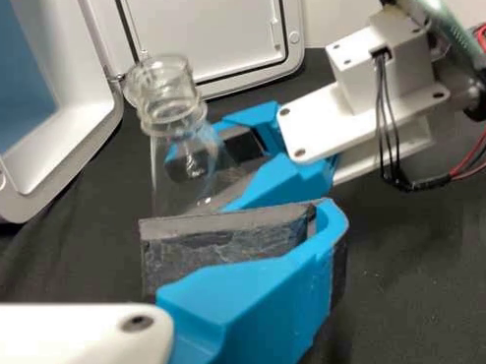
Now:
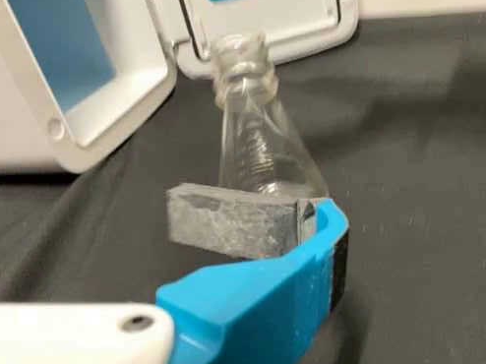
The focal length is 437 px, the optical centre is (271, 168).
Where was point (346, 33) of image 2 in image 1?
[294, 65]
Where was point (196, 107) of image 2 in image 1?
[146, 143]
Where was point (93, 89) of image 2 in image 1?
[34, 124]
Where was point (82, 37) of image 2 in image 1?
[20, 72]
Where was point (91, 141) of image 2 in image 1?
[35, 186]
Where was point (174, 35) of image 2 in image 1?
[121, 68]
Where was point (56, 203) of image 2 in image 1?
out of view
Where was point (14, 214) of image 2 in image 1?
out of view
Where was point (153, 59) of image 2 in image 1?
[99, 92]
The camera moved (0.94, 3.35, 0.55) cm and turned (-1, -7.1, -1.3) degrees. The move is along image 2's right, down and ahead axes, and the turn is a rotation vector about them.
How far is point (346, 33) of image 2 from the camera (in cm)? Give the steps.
Match in image 1: (294, 65)
Lens distortion: small
Corrected for the turn = (294, 65) rotated by (1, 7.1, 1.3) degrees = (352, 57)
Parallax in y = 57 − 33 = 24 px
Pixels from centre = 57 − 168 = -111 px
Depth = (focal length × move down − pixels from centre × move ahead) / parallax = (437 × 3.35 − (-111) × 0.55) / 24 = (1463.95 − (-61.05)) / 24 = 1525 / 24 = 63.5 cm
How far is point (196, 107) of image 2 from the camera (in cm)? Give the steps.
Match in image 1: (146, 143)
Lens distortion: small
Corrected for the turn = (146, 143) rotated by (1, 7.1, 1.3) degrees = (203, 134)
Parallax in y = 134 − 107 = 27 px
Pixels from centre = 134 − 168 = -34 px
Depth = (focal length × move down − pixels from centre × move ahead) / parallax = (437 × 3.35 − (-34) × 0.55) / 27 = (1463.95 − (-18.7)) / 27 = 1482.65 / 27 = 54.9 cm
